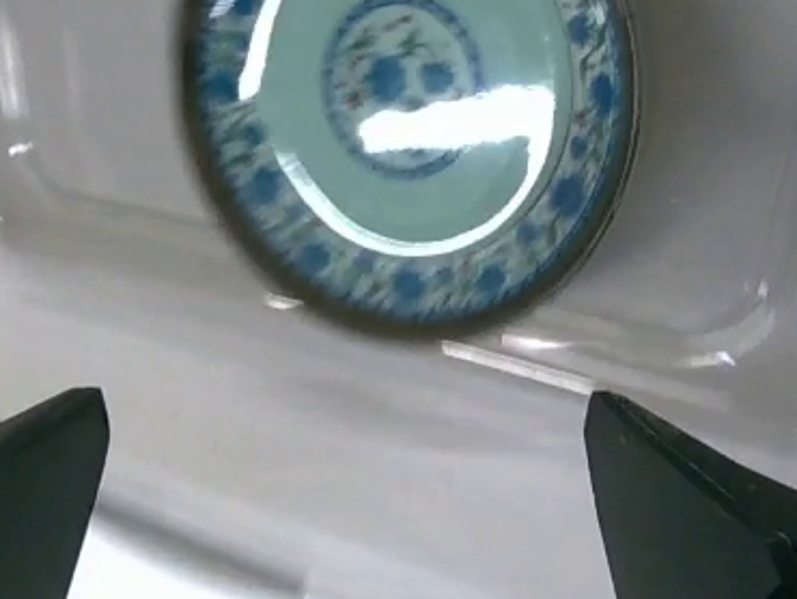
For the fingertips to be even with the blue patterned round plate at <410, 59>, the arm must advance 12 cm.
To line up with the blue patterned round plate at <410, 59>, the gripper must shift right.
